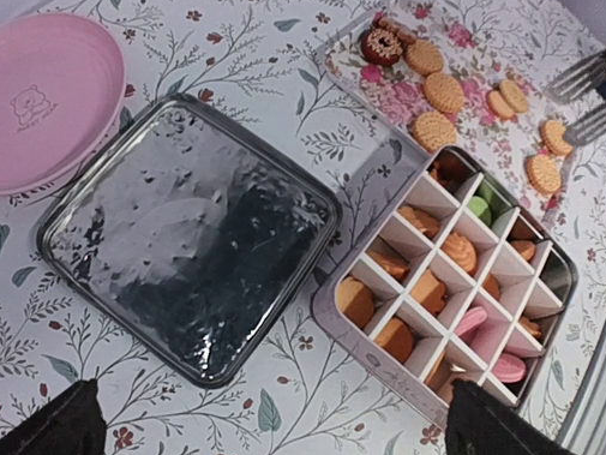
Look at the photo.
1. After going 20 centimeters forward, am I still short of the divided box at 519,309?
no
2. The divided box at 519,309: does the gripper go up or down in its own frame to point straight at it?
down
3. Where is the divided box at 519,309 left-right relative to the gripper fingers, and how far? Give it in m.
right by 0.192
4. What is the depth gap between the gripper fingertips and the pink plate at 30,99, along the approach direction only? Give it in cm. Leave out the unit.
27.1
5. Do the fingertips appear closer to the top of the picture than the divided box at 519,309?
no
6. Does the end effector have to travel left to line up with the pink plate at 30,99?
yes
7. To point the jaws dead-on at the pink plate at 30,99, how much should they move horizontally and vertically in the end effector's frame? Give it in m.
left by 0.226; up by 0.033
